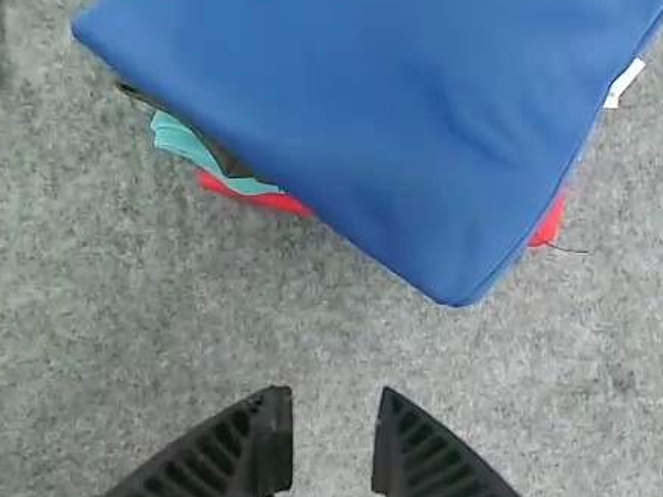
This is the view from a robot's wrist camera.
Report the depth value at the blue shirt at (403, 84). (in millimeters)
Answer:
210 millimeters, roughly.
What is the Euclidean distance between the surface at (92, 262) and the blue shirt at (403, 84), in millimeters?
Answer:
About 127 millimeters, straight-line.
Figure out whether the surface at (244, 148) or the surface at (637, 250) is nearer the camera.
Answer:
The surface at (244, 148).
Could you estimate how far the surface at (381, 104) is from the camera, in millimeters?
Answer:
About 208 millimeters from the camera.
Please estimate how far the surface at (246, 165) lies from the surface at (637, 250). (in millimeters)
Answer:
Straight line: 202 millimeters.
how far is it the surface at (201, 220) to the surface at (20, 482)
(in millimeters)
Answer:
About 113 millimeters apart.
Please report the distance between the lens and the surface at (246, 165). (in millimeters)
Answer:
The camera is 228 millimeters from the surface at (246, 165).
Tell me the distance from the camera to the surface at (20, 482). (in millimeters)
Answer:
Somewhere near 240 millimeters.
